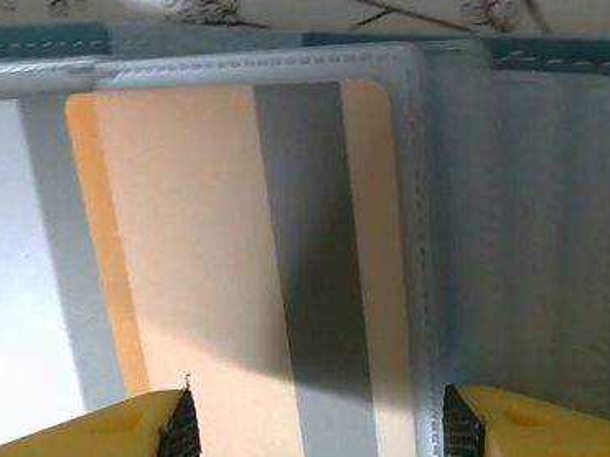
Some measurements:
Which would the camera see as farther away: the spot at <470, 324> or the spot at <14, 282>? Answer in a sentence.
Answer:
I think the spot at <14, 282>.
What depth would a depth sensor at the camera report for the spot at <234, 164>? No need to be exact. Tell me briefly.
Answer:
Around 9 cm.
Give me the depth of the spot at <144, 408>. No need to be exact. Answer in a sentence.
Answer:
That's 8 cm.
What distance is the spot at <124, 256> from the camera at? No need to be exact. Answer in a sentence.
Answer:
The camera is 10 cm from the spot at <124, 256>.
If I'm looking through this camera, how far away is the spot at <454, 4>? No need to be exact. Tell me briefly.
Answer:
Around 8 cm.
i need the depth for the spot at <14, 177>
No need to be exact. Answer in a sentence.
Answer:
I'd estimate 11 cm.
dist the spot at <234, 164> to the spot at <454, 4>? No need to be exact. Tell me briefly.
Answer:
Estimated: 4 cm.
